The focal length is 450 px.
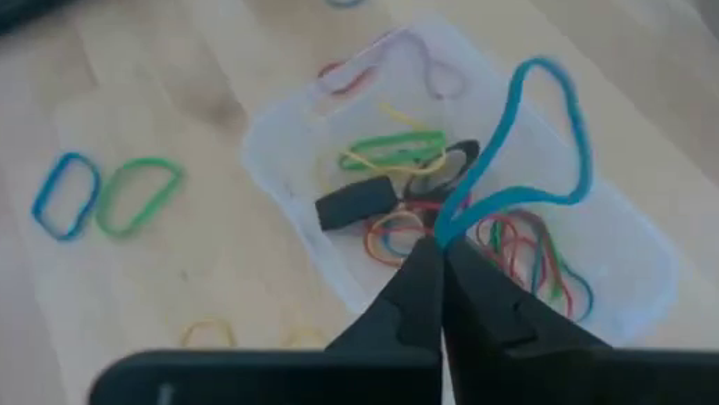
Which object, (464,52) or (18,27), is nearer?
(464,52)

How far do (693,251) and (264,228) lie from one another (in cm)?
27.0

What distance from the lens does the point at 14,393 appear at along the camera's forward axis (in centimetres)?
29.6

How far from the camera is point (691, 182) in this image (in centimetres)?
27.5

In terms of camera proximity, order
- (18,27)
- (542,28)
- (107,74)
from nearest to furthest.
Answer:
(542,28) < (107,74) < (18,27)

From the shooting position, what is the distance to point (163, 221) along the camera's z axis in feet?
1.054

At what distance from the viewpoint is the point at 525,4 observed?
0.339m

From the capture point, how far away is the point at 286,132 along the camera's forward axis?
1.086ft

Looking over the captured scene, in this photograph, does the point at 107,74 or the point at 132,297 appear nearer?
the point at 132,297

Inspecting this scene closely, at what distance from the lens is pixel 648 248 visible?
0.869 ft

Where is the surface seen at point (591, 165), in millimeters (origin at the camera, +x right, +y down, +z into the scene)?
(154, -24, 288)

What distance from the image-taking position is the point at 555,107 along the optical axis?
0.306 m

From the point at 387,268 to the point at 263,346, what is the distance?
0.295ft

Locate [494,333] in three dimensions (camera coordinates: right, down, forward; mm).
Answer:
(19, 19, 64)

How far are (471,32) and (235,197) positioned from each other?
21.3cm

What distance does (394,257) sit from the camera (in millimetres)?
287

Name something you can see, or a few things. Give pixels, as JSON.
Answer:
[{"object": "blue rubber band", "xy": [536, 143]}]

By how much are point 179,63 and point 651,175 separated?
357 mm
